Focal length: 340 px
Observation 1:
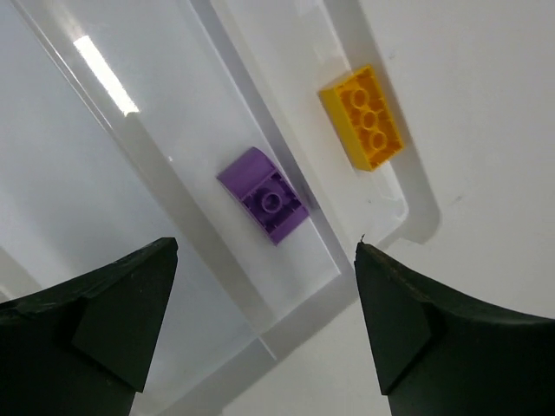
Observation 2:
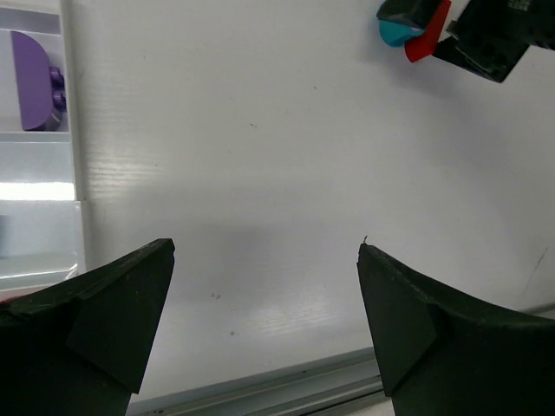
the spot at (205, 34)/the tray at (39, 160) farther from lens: The spot at (205, 34)
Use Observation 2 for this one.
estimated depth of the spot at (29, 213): 0.249 m
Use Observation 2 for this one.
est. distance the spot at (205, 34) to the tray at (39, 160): 0.170 m
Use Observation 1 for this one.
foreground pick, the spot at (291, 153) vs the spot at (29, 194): The spot at (29, 194)
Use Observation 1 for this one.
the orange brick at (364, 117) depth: 0.235 m
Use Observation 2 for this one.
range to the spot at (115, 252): 0.276 m
